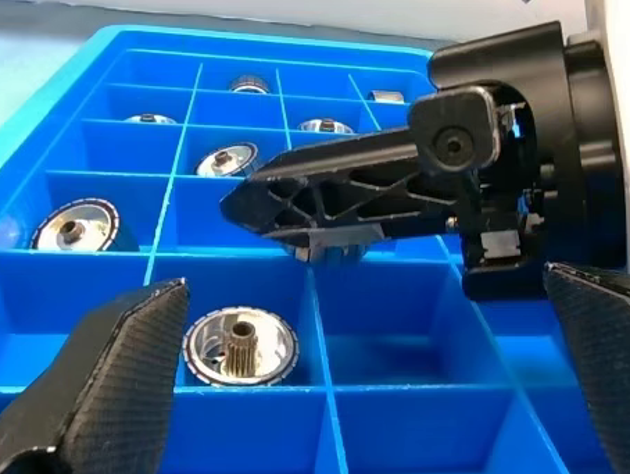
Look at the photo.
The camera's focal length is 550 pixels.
Query: How far from the camera would you say the spot at 256,324 is? I need it in mm. Digits only.
Result: 168
Query: Give me the range from the camera to the spot at 469,402. I need it in mm. Digits only.
Result: 148
Query: the depth at the spot at 32,120? I need it in mm. Digits only.
Result: 210
Query: What's the distance from my viewpoint to the spot at 441,125? I need it in mm. Digits only.
Result: 111
